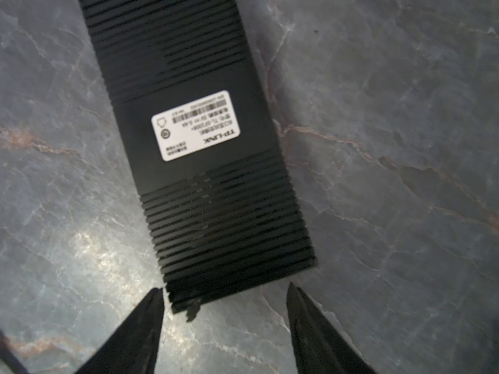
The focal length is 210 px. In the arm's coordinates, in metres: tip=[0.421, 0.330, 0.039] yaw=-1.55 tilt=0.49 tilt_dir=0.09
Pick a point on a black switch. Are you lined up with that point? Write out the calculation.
Black switch: at (201, 136)
Spot straight below the gripper: (223, 299)
Error right in the picture ≈ -0.010 m
Error up in the picture ≈ 0.069 m
Picture right, in the arm's axes = (cos(yaw), sin(yaw)) = (cos(-1.55), sin(-1.55)) = (0.021, -1.000)
Picture up, in the arm's axes = (-sin(yaw), cos(yaw)) = (1.000, 0.021)
Move = error right × picture right + error up × picture up = -0.010 × (0.021, -1.000) + 0.069 × (1.000, 0.021) = (0.069, 0.011) m
Target = tip + move = (0.421, 0.330) + (0.069, 0.011) = (0.490, 0.341) m
Distance to move = √(0.069² + 0.011²) = 0.070 m
Lined up (within 0.02 m)? 0.070 ≥ 0.02, so no
